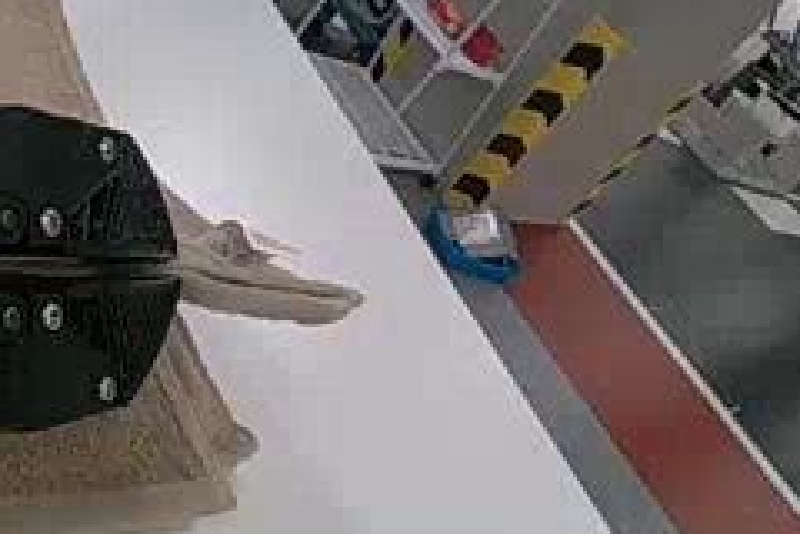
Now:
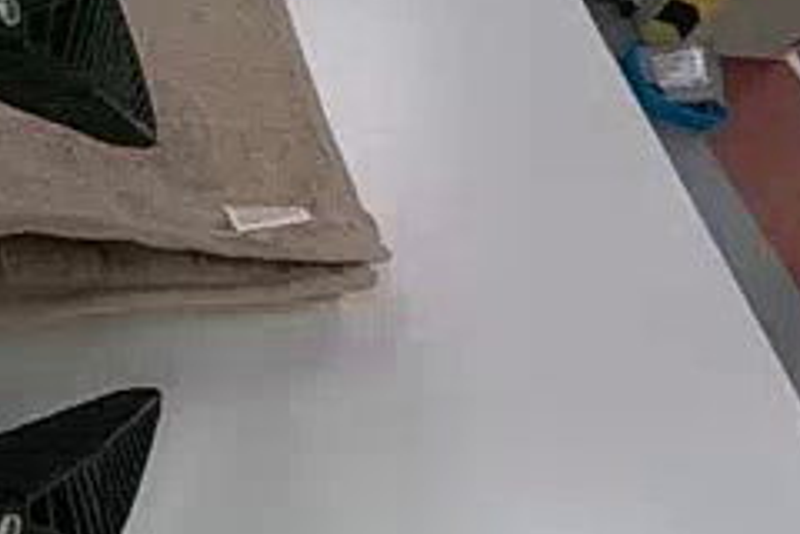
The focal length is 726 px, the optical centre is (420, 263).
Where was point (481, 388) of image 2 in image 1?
[258, 360]
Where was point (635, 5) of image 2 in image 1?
[433, 177]
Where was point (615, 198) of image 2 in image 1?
[372, 251]
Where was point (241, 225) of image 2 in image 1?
moved
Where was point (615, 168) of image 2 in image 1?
[373, 232]
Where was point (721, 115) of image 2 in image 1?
[516, 268]
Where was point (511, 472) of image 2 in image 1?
[281, 417]
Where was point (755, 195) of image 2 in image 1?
[552, 339]
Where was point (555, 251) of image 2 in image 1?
[321, 280]
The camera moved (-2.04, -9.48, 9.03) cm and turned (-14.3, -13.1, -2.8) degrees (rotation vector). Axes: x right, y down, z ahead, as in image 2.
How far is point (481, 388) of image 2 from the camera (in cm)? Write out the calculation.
Match in image 1: (258, 360)
Lens distortion: small
Without the rotation = (258, 360) rotated by (14.3, 13.1, 2.8) degrees = (427, 173)
Disparity in y = 173 - 388 = -215 px
Pixels from centre = 173 - 263 = -90 px
Depth = (focal length * move down - pixels from centre * move ahead) / disparity = (726 * (-9.48) - (-90) * 9.03) / (-215) = (-6882.48 - (-812.7)) / (-215) = -6069.78 / (-215) = 28.2 cm
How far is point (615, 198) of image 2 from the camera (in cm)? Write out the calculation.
Match in image 1: (372, 251)
Lens distortion: small
Without the rotation = (372, 251) rotated by (14.3, 13.1, 2.8) degrees = (547, 65)
Disparity in y = 65 - 198 = -133 px
Pixels from centre = 65 - 263 = -198 px
Depth = (focal length * move down - pixels from centre * move ahead) / disparity = (726 * (-9.48) - (-198) * 9.03) / (-133) = (-6882.48 - (-1787.94)) / (-133) = -5094.54 / (-133) = 38.3 cm
